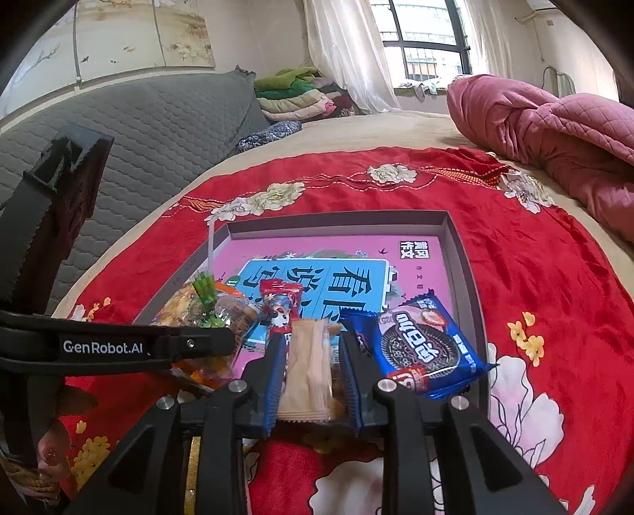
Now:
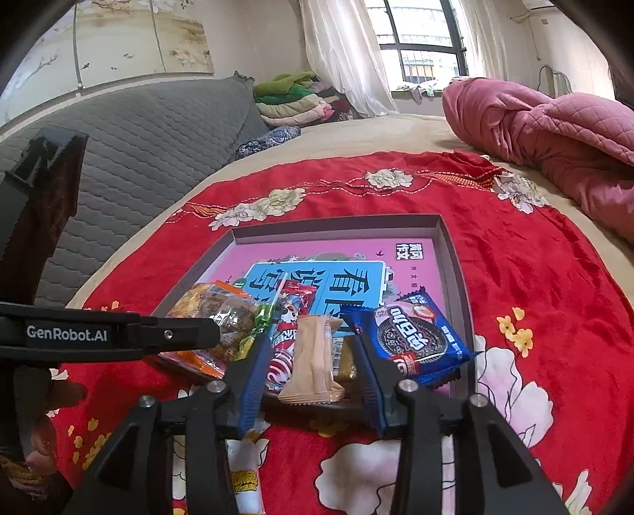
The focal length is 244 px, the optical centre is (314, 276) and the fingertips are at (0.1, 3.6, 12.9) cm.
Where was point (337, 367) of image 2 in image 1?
[335, 380]
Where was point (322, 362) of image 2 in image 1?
[320, 375]
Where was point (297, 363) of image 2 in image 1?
[291, 374]
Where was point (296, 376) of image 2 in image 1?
[290, 389]
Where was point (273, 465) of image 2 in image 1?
[264, 481]
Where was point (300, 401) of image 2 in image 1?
[295, 418]
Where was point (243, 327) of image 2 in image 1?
[237, 329]
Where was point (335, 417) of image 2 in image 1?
[332, 433]
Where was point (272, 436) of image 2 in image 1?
[262, 450]
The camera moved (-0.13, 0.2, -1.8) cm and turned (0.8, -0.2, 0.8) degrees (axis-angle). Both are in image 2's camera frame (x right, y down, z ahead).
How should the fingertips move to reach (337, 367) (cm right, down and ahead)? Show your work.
Match in image 1: (335, 380)
Lens distortion: small
Without the rotation = (335, 380) rotated by (-0.8, 0.2, -0.8) degrees = (337, 384)
Disparity in y = 384 - 367 = 17 px
Pixels from centre = 384 - 276 = 108 px
Depth = (focal length * move down - pixels from centre * move ahead) / disparity = (244 * 0.2 - 108 * (-1.8)) / 17 = (48.8 - (-194.4)) / 17 = 243.2 / 17 = 14.3 cm
Right of the camera: about 1.4 cm
Down from the camera: about 5.6 cm
From the fingertips = (right, down, depth) - fingertips = (1.4, 5.6, 14.3) - (0.1, 3.6, 12.9) = (1.3, 2.0, 1.4) cm
If I closed now, would that point be between the fingertips? no
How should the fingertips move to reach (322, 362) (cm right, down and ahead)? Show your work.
Match in image 1: (320, 375)
Lens distortion: small
Without the rotation = (320, 375) rotated by (-0.8, 0.2, -0.8) degrees = (322, 379)
Disparity in y = 379 - 362 = 17 px
Pixels from centre = 379 - 276 = 103 px
Depth = (focal length * move down - pixels from centre * move ahead) / disparity = (244 * 0.2 - 103 * (-1.8)) / 17 = (48.8 - (-185.4)) / 17 = 234.2 / 17 = 13.8 cm
Right of the camera: about 0.5 cm
Down from the camera: about 5.1 cm
From the fingertips = (right, down, depth) - fingertips = (0.5, 5.1, 13.8) - (0.1, 3.6, 12.9) = (0.4, 1.5, 0.9) cm
If I closed now, would that point be between the fingertips? maybe
